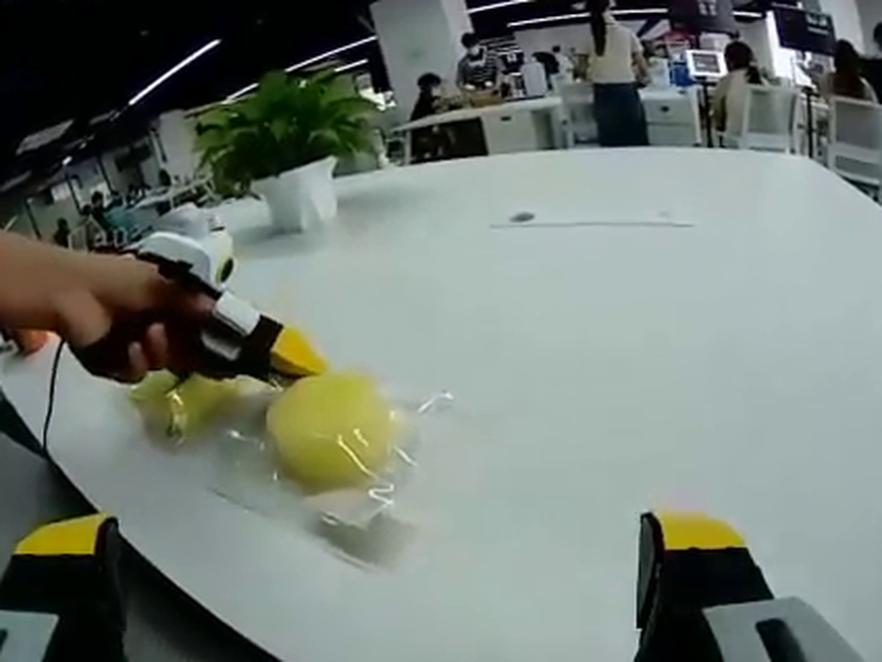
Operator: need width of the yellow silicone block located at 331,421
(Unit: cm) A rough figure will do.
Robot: roughly 8 cm
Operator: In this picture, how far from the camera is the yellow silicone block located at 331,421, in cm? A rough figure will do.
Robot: roughly 26 cm
